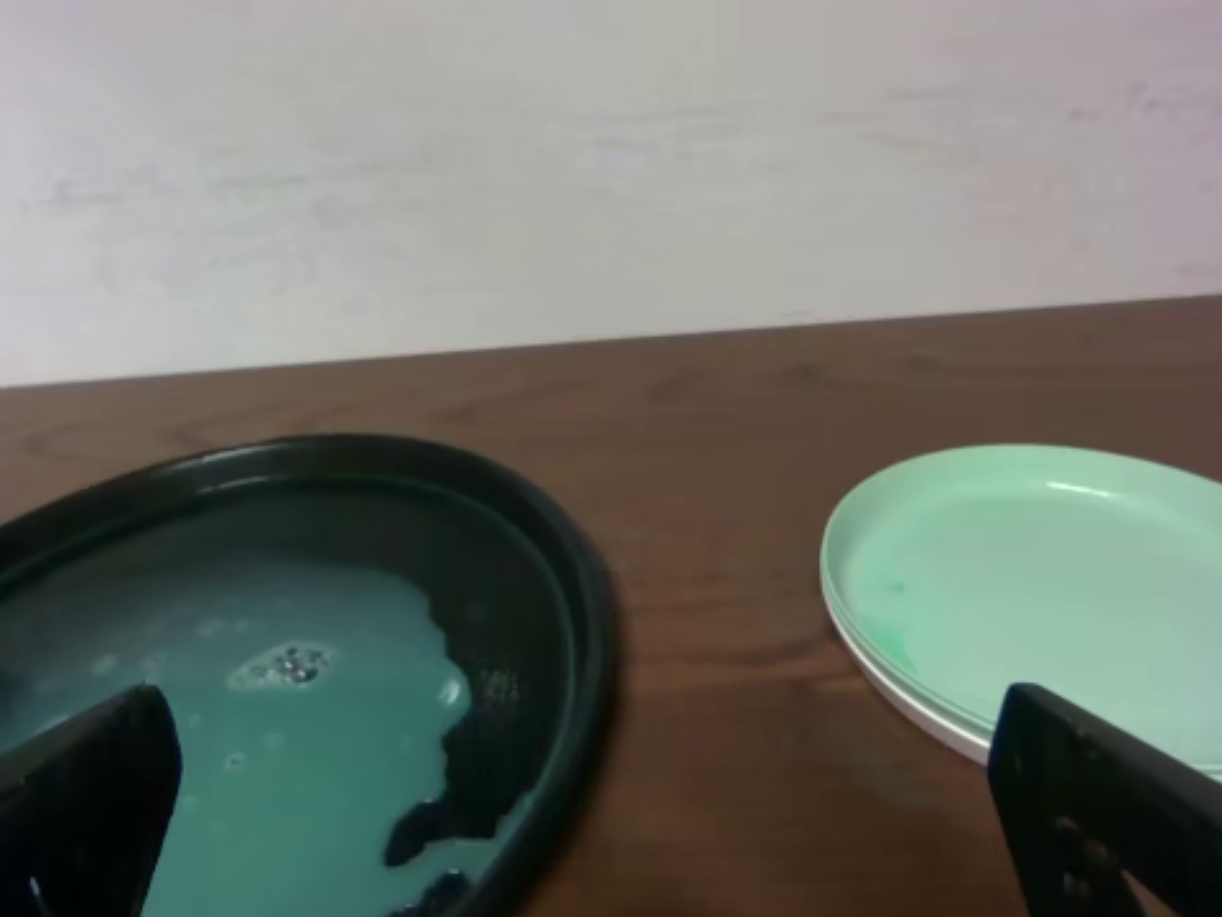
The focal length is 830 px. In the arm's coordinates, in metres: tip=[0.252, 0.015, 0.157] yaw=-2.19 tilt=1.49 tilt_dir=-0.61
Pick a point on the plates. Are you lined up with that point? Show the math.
Plates: at (1113, 599)
Where the gripper would land, going straight down: below the image
Error right in the image ≈ 0.192 m
Error up in the image ≈ 0.189 m
Image right, in the arm's axes = (cos(yaw), sin(yaw)) = (cos(-2.19), sin(-2.19)) = (-0.580, -0.814)
Image up, in the arm's axes = (-sin(yaw), cos(yaw)) = (0.814, -0.580)
Move = error right × image right + error up × image up = 0.192 × (-0.580, -0.814) + 0.189 × (0.814, -0.580) = (0.042, -0.266) m
New position = tip + move = (0.252, 0.015) + (0.042, -0.266) = (0.294, -0.251) m
Length of the move = √(0.042² + (-0.266)²) = 0.269 m
Lined up (within 0.02 m)? 0.269 ≥ 0.02, so no
